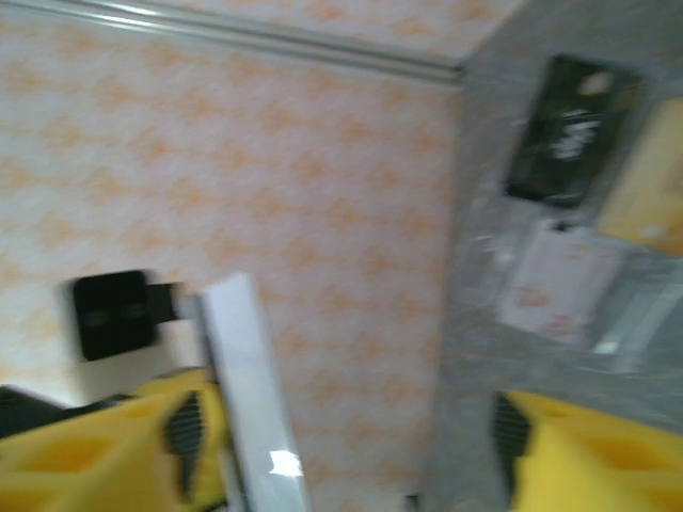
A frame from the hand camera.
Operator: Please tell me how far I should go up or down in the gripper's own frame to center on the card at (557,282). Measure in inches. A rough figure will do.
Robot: 3 inches down
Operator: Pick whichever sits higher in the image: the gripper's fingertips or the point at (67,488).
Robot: the gripper's fingertips
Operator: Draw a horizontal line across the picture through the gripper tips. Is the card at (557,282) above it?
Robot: yes
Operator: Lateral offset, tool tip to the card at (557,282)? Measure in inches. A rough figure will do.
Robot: 6 inches right
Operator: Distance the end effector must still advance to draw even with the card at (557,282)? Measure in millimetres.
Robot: 196 millimetres
